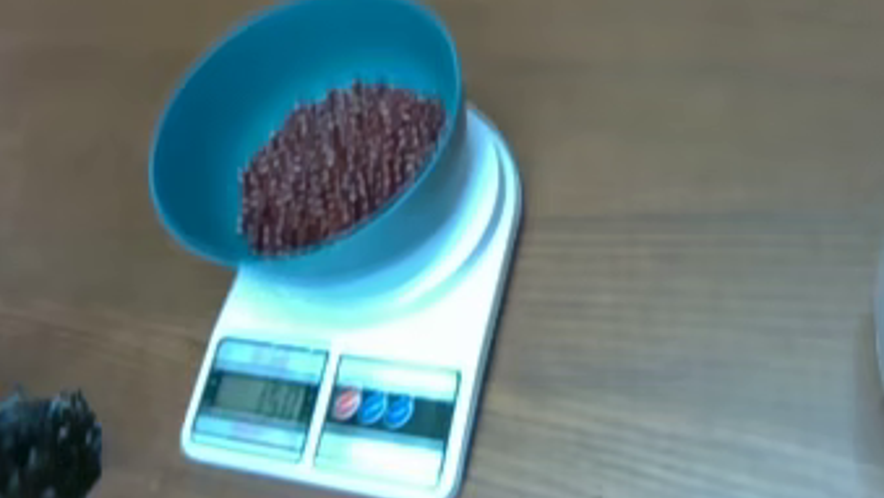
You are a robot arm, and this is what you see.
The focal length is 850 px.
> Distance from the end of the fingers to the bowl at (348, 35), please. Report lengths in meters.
0.412 meters
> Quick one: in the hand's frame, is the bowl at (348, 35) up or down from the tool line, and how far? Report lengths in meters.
0.077 meters down
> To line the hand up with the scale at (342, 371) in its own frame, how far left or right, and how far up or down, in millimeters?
87 millimeters left; 214 millimeters down
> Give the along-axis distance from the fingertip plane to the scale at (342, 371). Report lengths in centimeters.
26.7 centimeters
